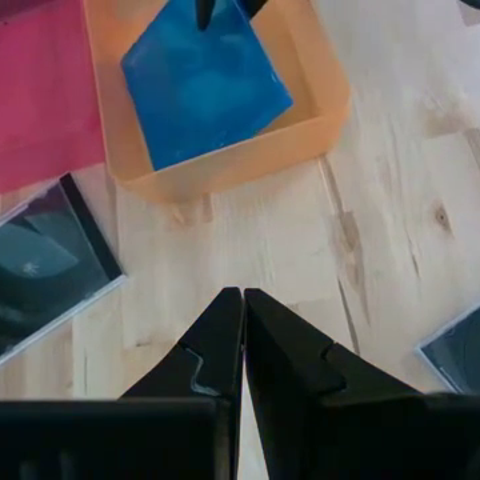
Hit the pink tray at (7, 120) from its left side, as seen in the image: would it move toward the picture's middle?
A) yes
B) no
A)
Turning the photo upside down by flipping it top to bottom, on which side would the pink tray at (7, 120) appear, left or right?
A) left
B) right
A)
